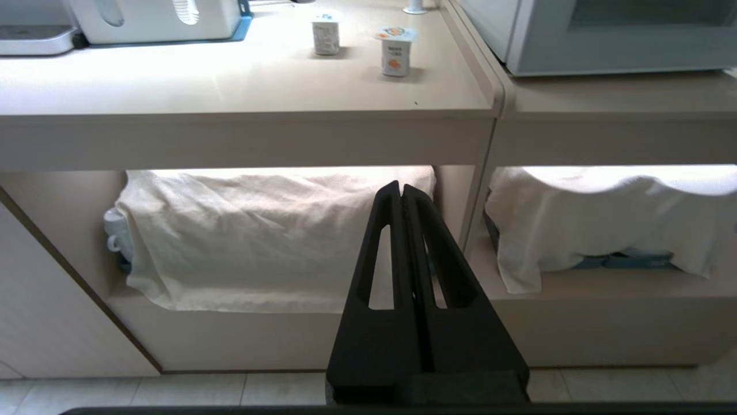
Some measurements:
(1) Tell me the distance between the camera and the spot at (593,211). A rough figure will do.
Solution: Depth: 0.83 m.
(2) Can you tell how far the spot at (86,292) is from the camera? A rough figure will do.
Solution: That's 0.83 m.
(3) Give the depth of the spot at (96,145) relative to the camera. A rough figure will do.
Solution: Maybe 0.57 m.
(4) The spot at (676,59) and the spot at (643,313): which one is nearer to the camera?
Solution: The spot at (676,59).
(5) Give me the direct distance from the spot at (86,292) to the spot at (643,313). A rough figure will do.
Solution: It comes to 1.34 m.
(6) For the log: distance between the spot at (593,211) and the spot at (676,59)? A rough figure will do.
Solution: Roughly 0.34 m.
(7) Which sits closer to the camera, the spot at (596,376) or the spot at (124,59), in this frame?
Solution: The spot at (124,59) is closer to the camera.
